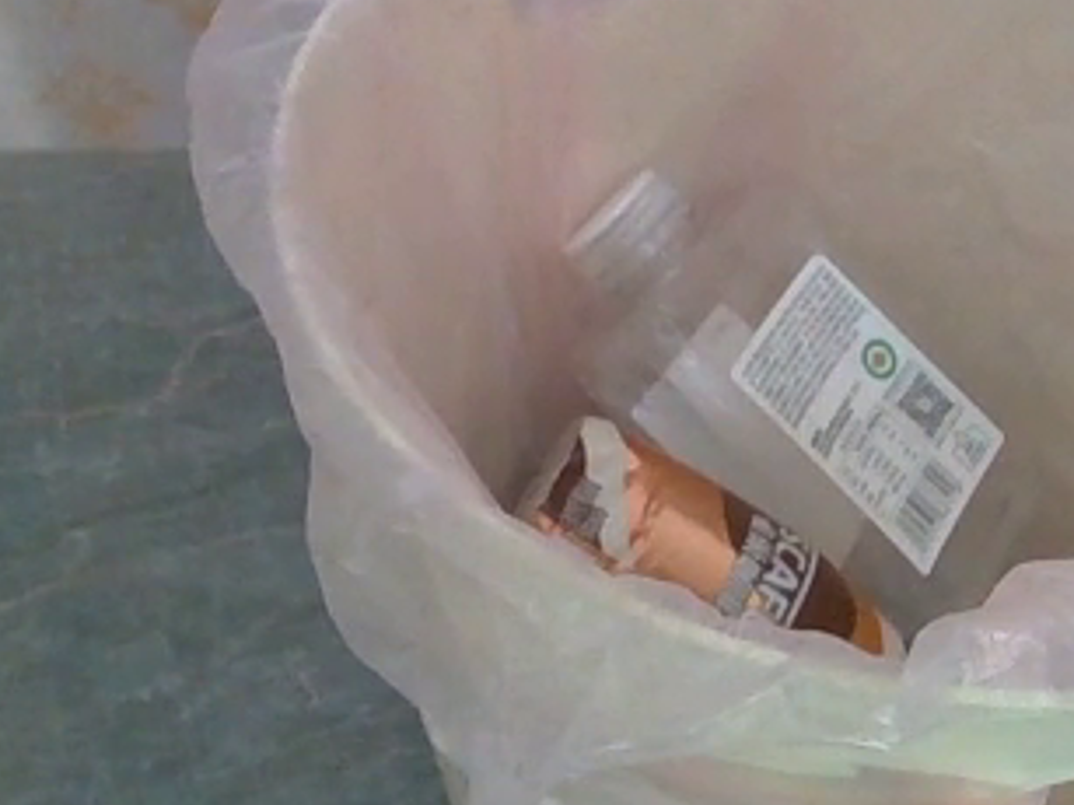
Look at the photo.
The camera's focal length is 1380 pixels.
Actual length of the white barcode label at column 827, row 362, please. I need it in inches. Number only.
3.2

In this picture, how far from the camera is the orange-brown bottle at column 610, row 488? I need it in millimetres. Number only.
373

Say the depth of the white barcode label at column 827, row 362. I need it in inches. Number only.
16.5

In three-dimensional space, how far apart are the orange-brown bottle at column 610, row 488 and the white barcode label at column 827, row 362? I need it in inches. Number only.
3.5

